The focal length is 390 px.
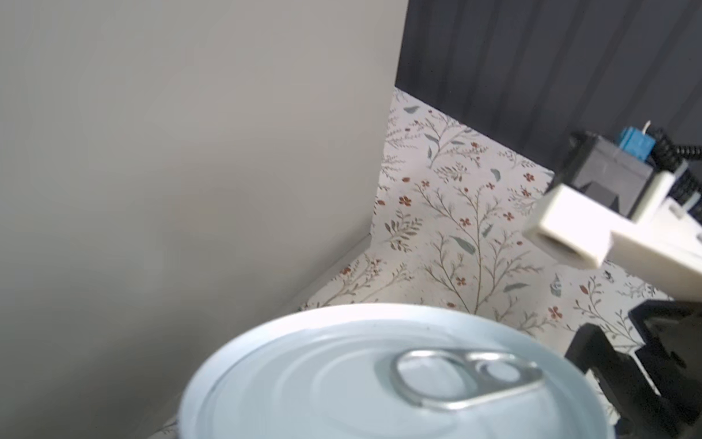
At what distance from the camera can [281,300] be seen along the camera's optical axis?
34.7 centimetres

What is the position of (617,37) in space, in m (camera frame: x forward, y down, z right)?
(0.479, -0.220, 0.346)

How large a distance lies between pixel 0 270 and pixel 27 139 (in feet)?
0.174

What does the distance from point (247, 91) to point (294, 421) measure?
166 millimetres

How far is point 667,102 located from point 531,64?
7.25 inches

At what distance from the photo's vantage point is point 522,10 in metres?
0.545

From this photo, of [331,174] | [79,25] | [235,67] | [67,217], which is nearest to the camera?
[79,25]

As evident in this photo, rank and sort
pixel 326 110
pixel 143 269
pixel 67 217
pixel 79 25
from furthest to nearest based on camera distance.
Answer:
pixel 326 110 → pixel 143 269 → pixel 67 217 → pixel 79 25

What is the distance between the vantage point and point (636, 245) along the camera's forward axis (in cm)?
14.5

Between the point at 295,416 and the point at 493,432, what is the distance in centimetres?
3.9

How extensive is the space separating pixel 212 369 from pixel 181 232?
0.484 ft

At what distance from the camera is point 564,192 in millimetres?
151

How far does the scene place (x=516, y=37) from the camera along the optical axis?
0.567 m

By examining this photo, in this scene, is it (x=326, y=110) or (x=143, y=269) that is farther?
(x=326, y=110)

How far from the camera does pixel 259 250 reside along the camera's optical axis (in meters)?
0.284

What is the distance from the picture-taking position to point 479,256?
439mm

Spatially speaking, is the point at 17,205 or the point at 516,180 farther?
the point at 516,180

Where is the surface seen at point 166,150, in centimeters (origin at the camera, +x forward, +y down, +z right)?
(18.8, -2.9, -8.4)

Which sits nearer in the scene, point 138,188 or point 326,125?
point 138,188

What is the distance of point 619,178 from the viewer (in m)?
0.149

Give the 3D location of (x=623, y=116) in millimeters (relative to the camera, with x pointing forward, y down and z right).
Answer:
(512, -135, 382)

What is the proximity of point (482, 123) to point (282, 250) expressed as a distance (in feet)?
1.628

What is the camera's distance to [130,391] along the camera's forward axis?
258 millimetres
